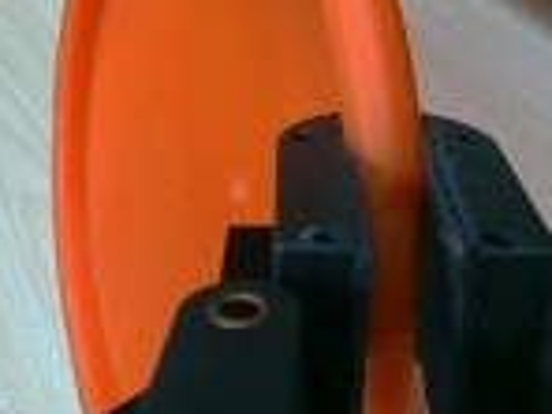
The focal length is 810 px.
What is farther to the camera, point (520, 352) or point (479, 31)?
point (479, 31)

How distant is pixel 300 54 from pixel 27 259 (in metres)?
0.141

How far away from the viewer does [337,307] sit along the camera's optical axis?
2.90 inches

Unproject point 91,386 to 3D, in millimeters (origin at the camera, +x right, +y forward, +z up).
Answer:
(-47, 214, -45)

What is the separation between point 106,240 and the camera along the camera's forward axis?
21.1cm

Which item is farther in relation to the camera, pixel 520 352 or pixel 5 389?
pixel 5 389

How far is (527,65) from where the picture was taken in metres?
0.185

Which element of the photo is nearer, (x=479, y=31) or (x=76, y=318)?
(x=479, y=31)

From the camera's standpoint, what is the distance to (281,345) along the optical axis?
0.065 m

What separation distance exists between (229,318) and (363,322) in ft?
0.043

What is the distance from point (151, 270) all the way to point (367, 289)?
0.434ft

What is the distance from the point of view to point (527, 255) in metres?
0.070

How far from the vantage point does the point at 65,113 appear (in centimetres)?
21.1

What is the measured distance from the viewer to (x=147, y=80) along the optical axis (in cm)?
18.8

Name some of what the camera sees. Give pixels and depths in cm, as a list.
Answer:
- plate (218,102): 17.1 cm

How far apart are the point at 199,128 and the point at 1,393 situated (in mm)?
108

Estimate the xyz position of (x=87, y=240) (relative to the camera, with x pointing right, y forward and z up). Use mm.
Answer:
(-49, 215, -8)

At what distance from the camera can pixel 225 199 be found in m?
0.176
